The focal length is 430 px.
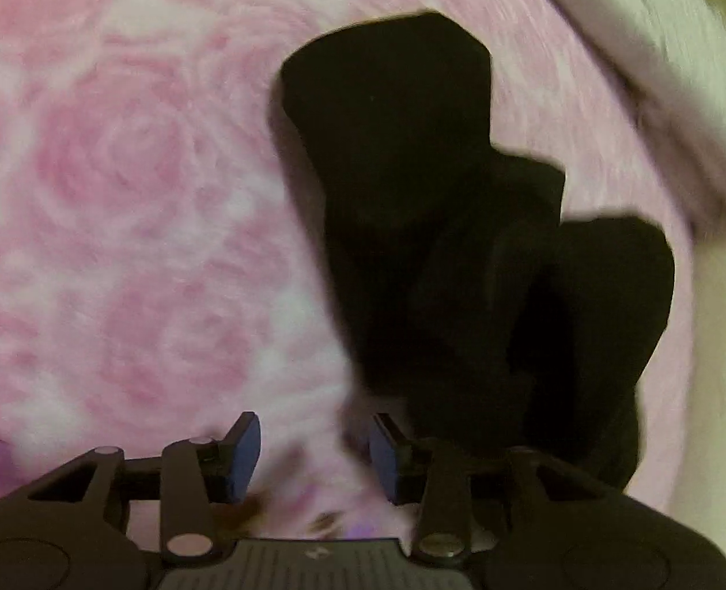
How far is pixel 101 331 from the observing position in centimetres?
16.0

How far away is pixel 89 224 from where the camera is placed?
6.38 inches

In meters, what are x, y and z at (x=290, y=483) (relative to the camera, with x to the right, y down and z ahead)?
(-0.033, 0.090, 0.189)

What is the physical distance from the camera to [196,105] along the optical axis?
0.650ft

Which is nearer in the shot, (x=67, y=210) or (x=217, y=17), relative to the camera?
(x=67, y=210)

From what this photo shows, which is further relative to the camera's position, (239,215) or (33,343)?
(239,215)

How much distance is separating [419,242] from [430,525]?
145 millimetres

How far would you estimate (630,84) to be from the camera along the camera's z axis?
0.601 meters

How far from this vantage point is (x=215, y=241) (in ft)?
0.635

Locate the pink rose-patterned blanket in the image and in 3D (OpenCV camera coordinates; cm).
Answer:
(65, 193), at (-13.2, -4.8, 15.6)

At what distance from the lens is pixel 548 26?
1.534 feet

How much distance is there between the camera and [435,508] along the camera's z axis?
71mm

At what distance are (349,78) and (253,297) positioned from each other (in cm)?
12.1

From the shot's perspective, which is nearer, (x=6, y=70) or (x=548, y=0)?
(x=6, y=70)

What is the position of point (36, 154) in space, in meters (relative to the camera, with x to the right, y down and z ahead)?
(-0.147, -0.068, 0.148)

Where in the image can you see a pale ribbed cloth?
(692, 124)

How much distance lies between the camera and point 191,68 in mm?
199

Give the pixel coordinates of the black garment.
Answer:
[468, 273]

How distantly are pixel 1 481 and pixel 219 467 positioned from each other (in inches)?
4.67

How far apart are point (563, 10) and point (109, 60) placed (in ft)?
2.153
